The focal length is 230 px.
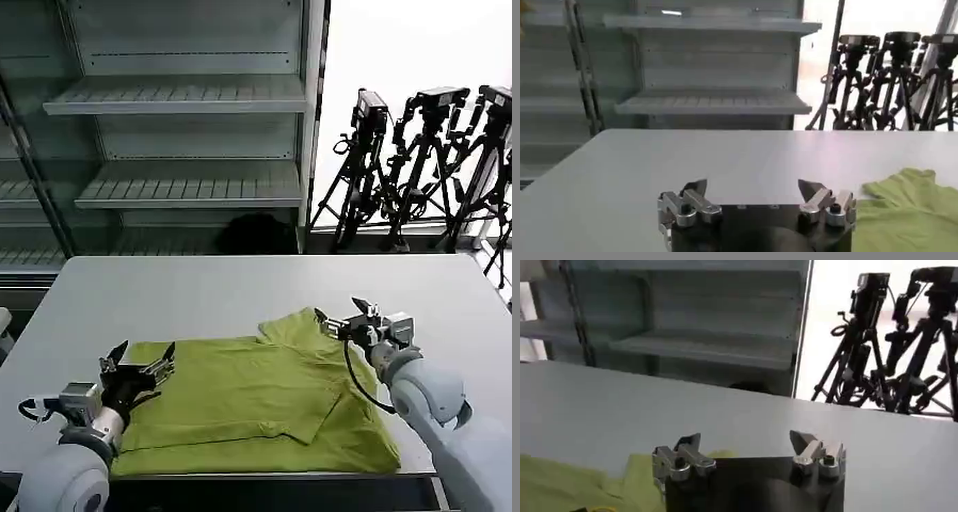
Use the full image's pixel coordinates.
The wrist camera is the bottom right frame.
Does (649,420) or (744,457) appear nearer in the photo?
(744,457)

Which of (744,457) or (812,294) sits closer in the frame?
(744,457)

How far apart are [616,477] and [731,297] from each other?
113.2 centimetres

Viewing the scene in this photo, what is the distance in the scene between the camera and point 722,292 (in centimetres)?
123.3

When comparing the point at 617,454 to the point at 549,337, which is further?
the point at 549,337

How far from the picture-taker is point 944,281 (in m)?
0.806

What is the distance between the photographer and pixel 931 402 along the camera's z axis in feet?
3.558

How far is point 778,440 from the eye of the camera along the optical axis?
0.361m

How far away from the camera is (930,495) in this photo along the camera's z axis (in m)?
0.274

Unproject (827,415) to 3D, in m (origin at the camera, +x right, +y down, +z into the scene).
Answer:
(0.166, 0.048, 0.437)

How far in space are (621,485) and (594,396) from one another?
28.6 centimetres

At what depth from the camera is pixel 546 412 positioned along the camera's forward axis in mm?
422

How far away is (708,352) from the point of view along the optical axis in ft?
3.322

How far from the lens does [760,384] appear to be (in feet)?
4.369

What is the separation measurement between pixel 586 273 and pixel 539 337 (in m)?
0.585

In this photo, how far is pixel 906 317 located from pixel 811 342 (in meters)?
0.453

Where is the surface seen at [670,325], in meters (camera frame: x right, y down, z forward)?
(-0.438, -0.401, 1.397)
